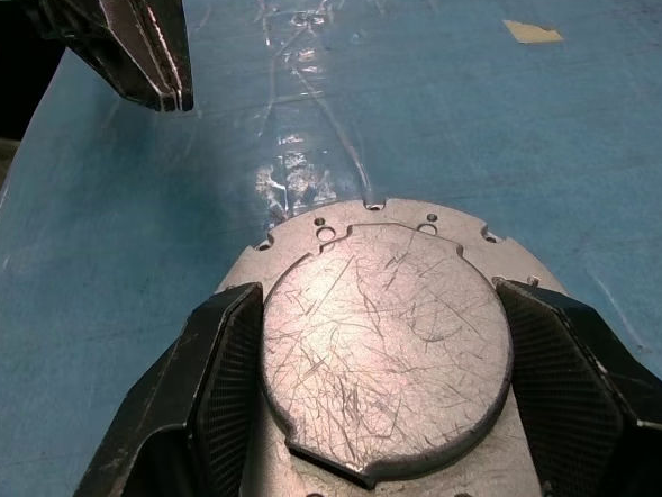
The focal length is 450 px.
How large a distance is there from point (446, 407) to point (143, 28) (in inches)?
4.15

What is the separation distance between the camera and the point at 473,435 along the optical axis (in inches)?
3.08

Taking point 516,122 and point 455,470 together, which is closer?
point 455,470

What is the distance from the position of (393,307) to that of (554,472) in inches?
1.61

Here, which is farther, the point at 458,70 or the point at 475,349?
the point at 458,70

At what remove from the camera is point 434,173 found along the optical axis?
19.2 cm

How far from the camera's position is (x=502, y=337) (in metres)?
0.09

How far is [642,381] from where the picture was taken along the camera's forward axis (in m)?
0.06

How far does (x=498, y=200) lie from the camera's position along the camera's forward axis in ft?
0.59

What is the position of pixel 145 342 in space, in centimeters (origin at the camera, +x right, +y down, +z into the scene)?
(-6.3, 3.2, 15.0)

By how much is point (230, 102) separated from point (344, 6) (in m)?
0.12

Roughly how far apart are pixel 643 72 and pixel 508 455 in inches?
9.18

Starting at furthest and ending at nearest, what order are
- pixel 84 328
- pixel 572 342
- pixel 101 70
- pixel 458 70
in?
pixel 458 70, pixel 84 328, pixel 101 70, pixel 572 342

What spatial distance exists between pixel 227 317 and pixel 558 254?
5.08 inches

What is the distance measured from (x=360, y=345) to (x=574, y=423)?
0.04 metres

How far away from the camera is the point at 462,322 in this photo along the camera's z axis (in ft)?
0.30

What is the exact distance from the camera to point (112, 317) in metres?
0.16

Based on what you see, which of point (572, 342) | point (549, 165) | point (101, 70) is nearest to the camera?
point (572, 342)

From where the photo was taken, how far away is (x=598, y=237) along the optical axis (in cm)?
16.5

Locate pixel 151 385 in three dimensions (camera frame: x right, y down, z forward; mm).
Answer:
(-27, 21, 66)

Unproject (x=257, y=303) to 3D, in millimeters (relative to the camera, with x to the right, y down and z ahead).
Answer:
(-16, 12, 96)

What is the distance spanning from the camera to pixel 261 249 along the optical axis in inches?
4.66

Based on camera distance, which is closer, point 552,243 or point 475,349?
point 475,349
